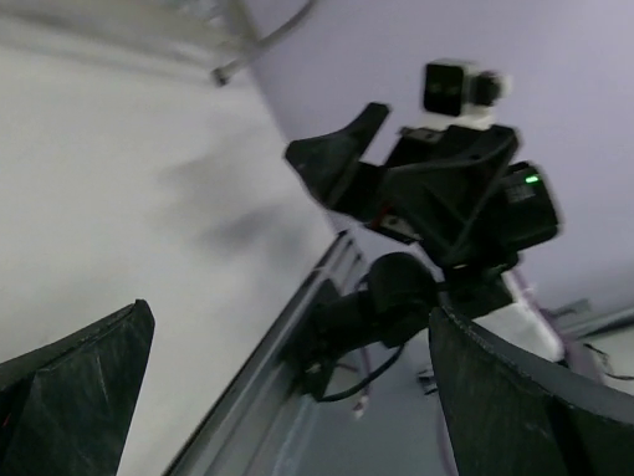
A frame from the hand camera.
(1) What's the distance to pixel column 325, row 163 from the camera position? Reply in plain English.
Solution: Somewhere near 37.0 cm.
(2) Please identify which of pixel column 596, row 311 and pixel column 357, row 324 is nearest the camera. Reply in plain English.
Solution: Looks like pixel column 357, row 324.
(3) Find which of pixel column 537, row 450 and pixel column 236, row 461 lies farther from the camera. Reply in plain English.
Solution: The farther one is pixel column 236, row 461.
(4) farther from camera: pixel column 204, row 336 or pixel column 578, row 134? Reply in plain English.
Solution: The more distant is pixel column 578, row 134.
